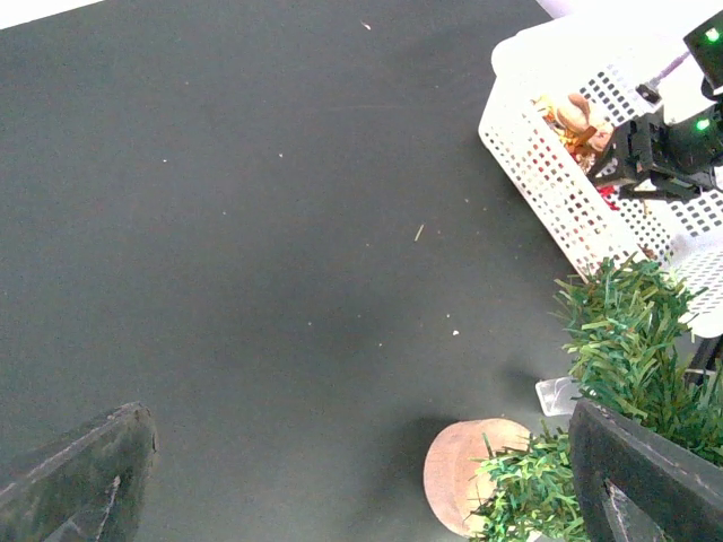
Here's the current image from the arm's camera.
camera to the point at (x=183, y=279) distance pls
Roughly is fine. Depth: 37 centimetres.
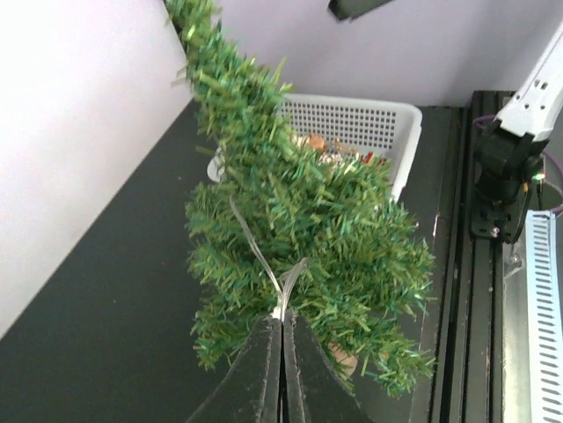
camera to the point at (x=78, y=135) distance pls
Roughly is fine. Depth: 71 centimetres.
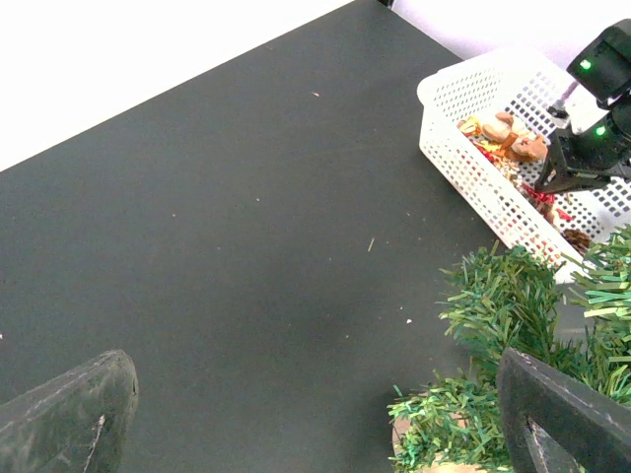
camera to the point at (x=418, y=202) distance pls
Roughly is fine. Depth: 55 centimetres.
